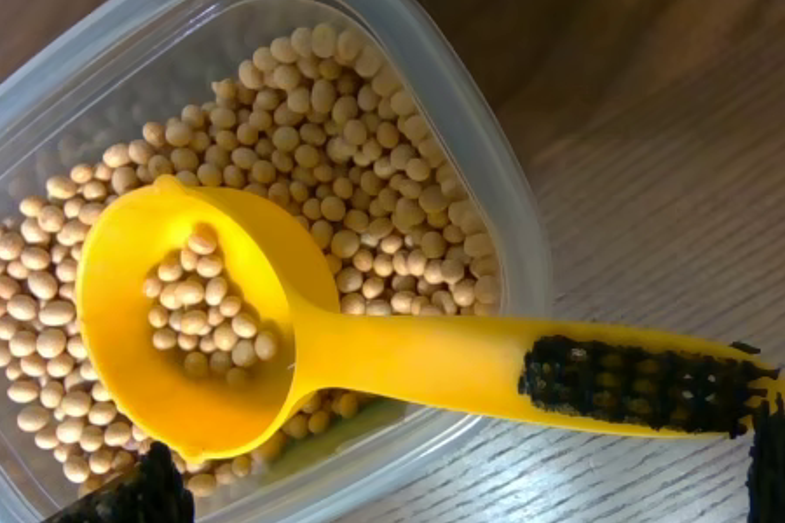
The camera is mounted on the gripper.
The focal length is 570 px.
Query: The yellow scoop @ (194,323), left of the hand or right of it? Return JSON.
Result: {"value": "left"}
